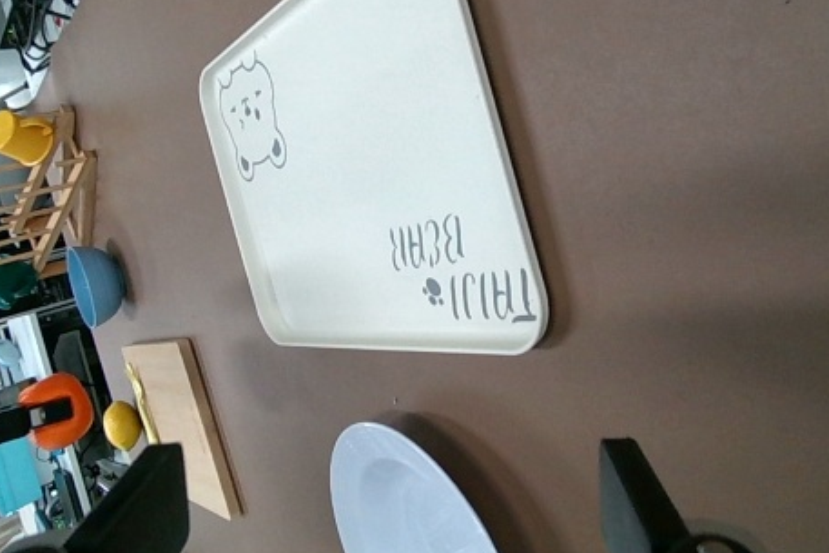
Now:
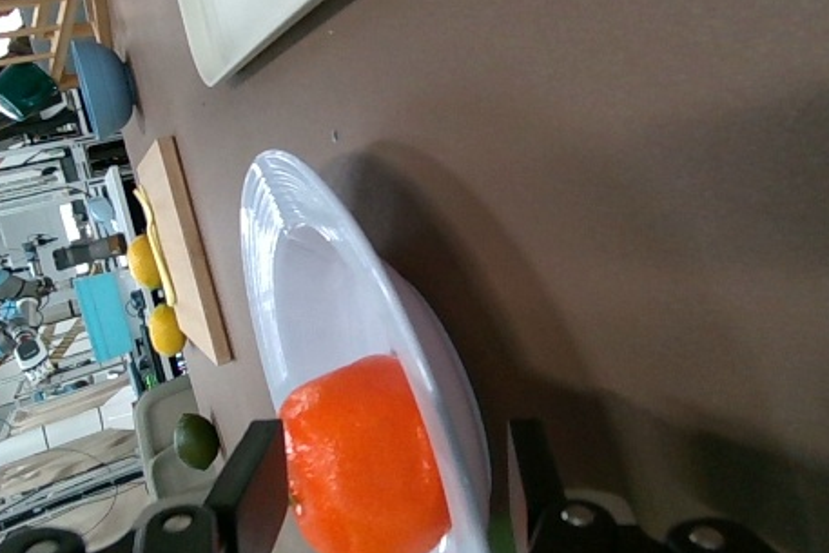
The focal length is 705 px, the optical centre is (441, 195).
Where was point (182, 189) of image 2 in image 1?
[197, 381]
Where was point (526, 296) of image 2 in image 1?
[523, 500]
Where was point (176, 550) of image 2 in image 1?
on the gripper
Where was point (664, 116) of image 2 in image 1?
[579, 447]
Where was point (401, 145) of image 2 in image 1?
[448, 420]
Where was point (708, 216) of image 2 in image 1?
[597, 483]
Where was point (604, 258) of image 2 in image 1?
[559, 490]
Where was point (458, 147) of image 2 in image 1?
[484, 431]
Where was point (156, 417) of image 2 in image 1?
out of view
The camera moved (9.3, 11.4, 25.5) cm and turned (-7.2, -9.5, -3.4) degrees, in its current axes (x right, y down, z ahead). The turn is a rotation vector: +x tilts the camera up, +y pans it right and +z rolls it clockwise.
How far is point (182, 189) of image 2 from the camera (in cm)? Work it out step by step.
Match in image 1: (197, 381)
Lens distortion: small
Without the rotation = (197, 381) rotated by (7.2, 9.5, 3.4) degrees = (319, 273)
Disparity in x = 319 - 182 = 137 px
Pixels from centre = 319 - 441 = -122 px
Depth = (focal length · move right - pixels from centre · move ahead) / disparity = (705 · 9.3 - (-122) · 25.5) / 137 = (6556.5 - (-3111)) / 137 = 9667.5 / 137 = 70.6 cm
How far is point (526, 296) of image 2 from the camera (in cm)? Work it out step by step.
Match in image 1: (523, 500)
Lens distortion: small
Without the rotation = (523, 500) rotated by (7.2, 9.5, 3.4) degrees = (623, 415)
Disparity in y = 415 - 296 = 119 px
Pixels from centre = 415 - 195 = 220 px
Depth = (focal length · move down - pixels from centre · move ahead) / disparity = (705 · 11.4 - 220 · 25.5) / 119 = (8037 - 5610) / 119 = 2427 / 119 = 20.4 cm
